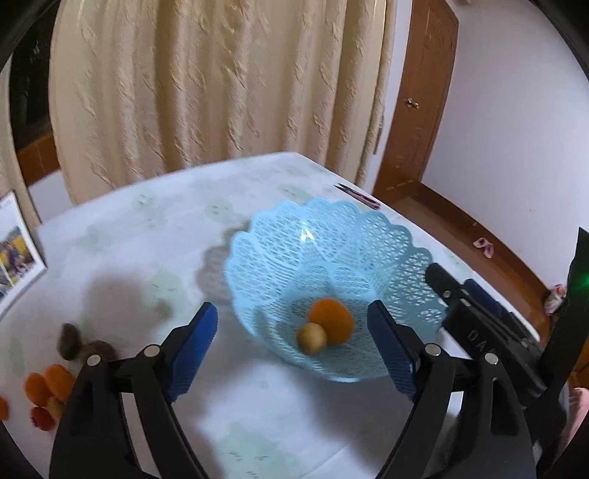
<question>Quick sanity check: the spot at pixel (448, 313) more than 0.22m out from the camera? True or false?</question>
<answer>False</answer>
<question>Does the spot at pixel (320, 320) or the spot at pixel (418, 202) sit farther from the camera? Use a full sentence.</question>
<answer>Of the pair the spot at pixel (320, 320) and the spot at pixel (418, 202), the one farther out is the spot at pixel (418, 202).</answer>
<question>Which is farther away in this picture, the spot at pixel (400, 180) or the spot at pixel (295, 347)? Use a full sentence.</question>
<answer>Out of the spot at pixel (400, 180) and the spot at pixel (295, 347), the one further from the camera is the spot at pixel (400, 180).</answer>
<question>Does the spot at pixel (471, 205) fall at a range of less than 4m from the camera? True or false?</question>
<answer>True</answer>
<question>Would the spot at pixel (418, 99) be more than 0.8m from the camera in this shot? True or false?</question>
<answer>True</answer>
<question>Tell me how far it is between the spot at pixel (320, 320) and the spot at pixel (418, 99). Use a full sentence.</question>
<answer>The spot at pixel (418, 99) lies at a distance from the spot at pixel (320, 320) of about 1.79m.</answer>
